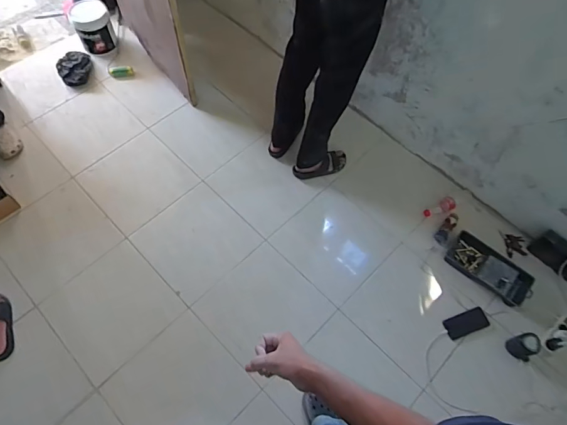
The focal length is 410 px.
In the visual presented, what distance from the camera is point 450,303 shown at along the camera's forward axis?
1.482 m

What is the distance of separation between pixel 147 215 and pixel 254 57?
0.870 meters

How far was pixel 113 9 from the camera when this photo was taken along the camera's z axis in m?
2.039

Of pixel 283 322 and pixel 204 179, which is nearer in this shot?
pixel 283 322

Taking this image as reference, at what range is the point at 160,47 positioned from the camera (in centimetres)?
174.9

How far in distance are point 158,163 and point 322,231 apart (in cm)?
75.5

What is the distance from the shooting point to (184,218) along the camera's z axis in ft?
5.305

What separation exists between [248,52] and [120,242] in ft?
3.386

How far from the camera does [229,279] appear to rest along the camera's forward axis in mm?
1514

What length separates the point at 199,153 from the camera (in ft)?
5.729

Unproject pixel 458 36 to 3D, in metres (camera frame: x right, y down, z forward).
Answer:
(0.581, -0.585, 1.344)

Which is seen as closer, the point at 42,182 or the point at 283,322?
the point at 283,322

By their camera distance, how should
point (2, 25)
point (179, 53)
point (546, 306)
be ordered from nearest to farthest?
point (546, 306)
point (179, 53)
point (2, 25)

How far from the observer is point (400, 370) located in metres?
1.391

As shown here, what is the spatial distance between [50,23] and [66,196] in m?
1.034

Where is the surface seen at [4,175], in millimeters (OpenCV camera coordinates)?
(-1123, -148, 1631)

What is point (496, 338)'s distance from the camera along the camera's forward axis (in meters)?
1.417

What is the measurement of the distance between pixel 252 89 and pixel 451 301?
121.2 centimetres

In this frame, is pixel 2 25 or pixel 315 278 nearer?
pixel 315 278

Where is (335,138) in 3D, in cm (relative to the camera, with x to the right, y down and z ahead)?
(25.9, -36.8, 202.8)

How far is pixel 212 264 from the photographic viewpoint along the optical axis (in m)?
1.518

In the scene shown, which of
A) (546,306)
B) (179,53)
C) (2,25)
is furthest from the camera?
(2,25)

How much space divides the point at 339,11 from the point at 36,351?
145.7cm
